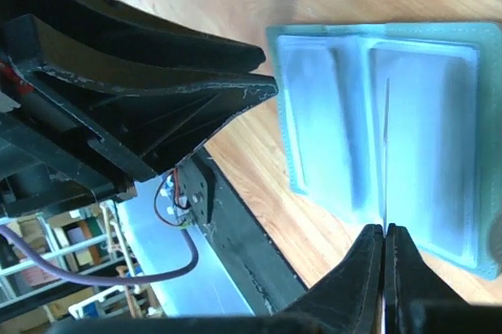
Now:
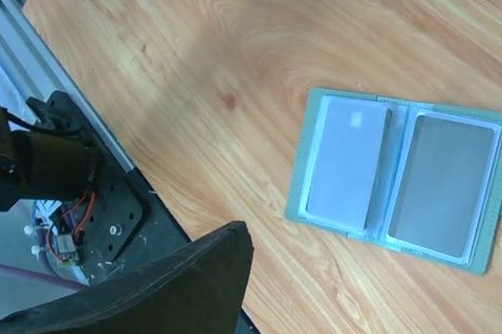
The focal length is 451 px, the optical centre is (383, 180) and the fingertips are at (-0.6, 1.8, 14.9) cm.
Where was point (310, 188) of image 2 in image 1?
[299, 156]
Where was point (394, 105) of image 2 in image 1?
[341, 38]
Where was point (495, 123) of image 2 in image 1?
[466, 45]
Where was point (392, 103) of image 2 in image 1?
[339, 34]
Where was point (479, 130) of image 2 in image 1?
[444, 59]
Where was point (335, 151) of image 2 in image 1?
[304, 112]
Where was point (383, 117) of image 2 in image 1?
[330, 61]
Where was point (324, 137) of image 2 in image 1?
[291, 93]
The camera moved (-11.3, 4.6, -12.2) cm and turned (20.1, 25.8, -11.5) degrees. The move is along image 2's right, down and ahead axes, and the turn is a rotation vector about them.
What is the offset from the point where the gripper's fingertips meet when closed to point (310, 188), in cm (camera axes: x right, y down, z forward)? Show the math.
In image 1: (299, 156)
Lens distortion: small
Without the rotation = (299, 156) rotated by (-20.1, -25.8, 11.5) degrees = (31, 287)
Parallax in x = 31 - 310 = -279 px
Pixels from centre = 31 - 383 = -352 px
Depth = (focal length * move right - pixels from centre * move ahead) / parallax = (451 * (-11.3) - (-352) * (-12.2)) / (-279) = (-5096.3 - 4294.4) / (-279) = -9390.7 / (-279) = 33.7 cm
Right of the camera = (x - centre x) * depth / focal length = (310 - 383) * 33.7 / 451 = -5.5 cm
Down from the camera = (y - centre y) * depth / focal length = (188 - 180) * 33.7 / 451 = 0.6 cm
Offset = (right, down, depth) - fingertips = (-5.5, 0.6, 33.7) - (-0.6, 1.8, 14.9) = (-4.9, -1.2, 18.8) cm
Between the fingers? no
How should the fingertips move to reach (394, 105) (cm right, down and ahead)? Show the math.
In image 1: (341, 38)
Lens distortion: small
Without the rotation = (341, 38) rotated by (-20.1, -25.8, 11.5) degrees = (137, 166)
Parallax in x = 137 - 394 = -257 px
Pixels from centre = 137 - 383 = -246 px
Depth = (focal length * move right - pixels from centre * move ahead) / parallax = (451 * (-11.3) - (-246) * (-12.2)) / (-257) = (-5096.3 - 3001.2) / (-257) = -8097.5 / (-257) = 31.5 cm
Right of the camera = (x - centre x) * depth / focal length = (394 - 383) * 31.5 / 451 = 0.8 cm
Down from the camera = (y - centre y) * depth / focal length = (105 - 180) * 31.5 / 451 = -5.2 cm
Offset = (right, down, depth) - fingertips = (0.8, -5.2, 31.5) - (-0.6, 1.8, 14.9) = (1.4, -7.0, 16.6) cm
Between the fingers? no
